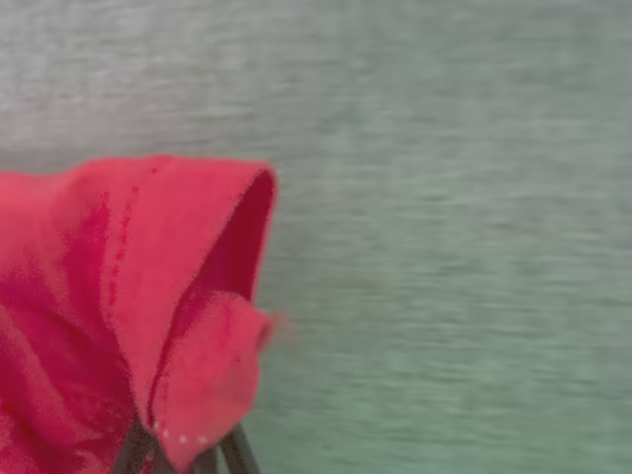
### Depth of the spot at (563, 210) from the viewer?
Roughly 113 millimetres.

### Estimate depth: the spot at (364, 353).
Approximately 111 millimetres.

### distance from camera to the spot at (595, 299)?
Roughly 112 millimetres.

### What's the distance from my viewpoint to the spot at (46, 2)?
Somewhere near 118 millimetres.

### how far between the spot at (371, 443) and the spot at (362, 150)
Roughly 53 millimetres in a straight line.

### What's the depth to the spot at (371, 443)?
About 110 millimetres.

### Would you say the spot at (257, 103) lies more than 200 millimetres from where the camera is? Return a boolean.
false

